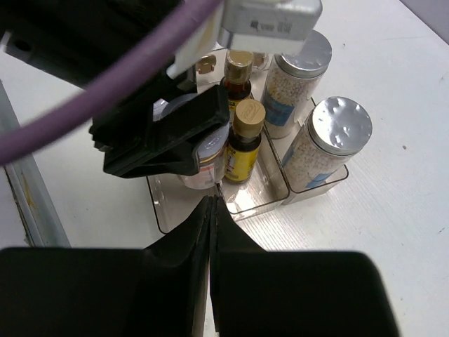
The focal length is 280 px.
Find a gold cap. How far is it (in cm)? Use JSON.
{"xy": [250, 110], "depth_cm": 25.0}
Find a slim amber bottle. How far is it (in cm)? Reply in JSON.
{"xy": [239, 61], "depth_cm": 26.7}
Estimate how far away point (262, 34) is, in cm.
12.0
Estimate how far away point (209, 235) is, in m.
0.096
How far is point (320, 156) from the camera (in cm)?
26.4
